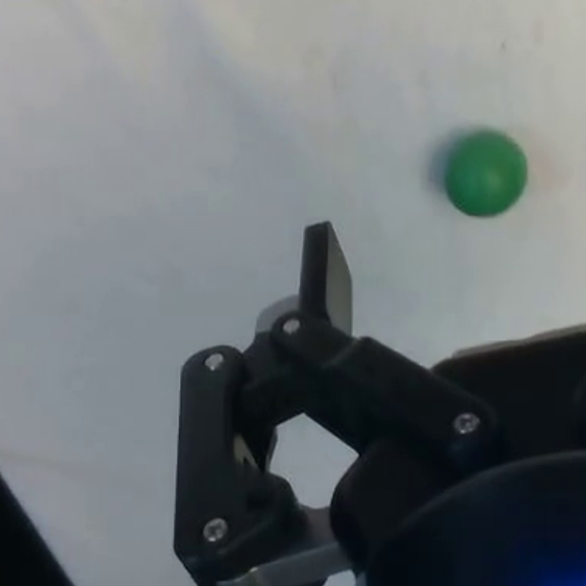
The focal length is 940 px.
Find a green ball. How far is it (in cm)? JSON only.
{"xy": [487, 167], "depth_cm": 45.0}
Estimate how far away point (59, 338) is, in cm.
58.7
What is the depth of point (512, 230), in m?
0.518
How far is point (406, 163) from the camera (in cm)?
49.3
